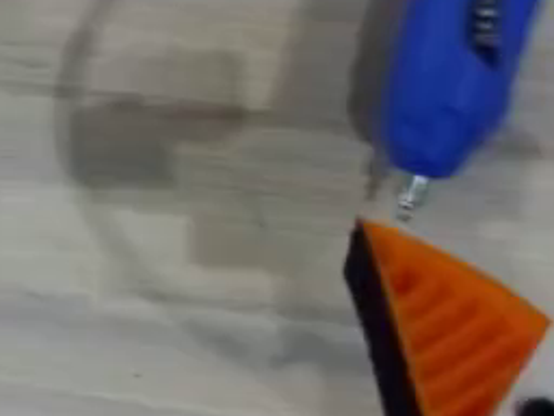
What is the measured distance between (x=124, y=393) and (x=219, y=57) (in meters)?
0.169

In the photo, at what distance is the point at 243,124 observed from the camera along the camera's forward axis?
347mm

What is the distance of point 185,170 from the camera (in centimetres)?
35.1

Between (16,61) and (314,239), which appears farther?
(314,239)

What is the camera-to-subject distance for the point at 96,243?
358 millimetres

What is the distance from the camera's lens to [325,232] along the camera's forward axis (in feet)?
1.192

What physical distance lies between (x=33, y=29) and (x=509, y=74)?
0.629 ft

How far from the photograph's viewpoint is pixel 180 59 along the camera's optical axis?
0.337m

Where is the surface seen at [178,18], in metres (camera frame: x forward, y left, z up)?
(0.332, 0.042, 0.080)

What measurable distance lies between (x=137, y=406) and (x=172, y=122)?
0.469 ft

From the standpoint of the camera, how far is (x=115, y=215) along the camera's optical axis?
13.98 inches

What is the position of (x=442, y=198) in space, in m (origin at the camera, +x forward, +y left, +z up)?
(0.362, -0.071, 0.004)

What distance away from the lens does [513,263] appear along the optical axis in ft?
1.224

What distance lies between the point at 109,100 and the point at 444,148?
0.140 metres

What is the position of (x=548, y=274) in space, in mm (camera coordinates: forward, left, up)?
(375, -118, -29)

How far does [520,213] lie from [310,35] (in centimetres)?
12.1

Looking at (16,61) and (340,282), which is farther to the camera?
(340,282)

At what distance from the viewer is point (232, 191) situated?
1.165ft

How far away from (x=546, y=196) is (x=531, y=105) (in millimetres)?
41

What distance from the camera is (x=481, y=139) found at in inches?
12.55
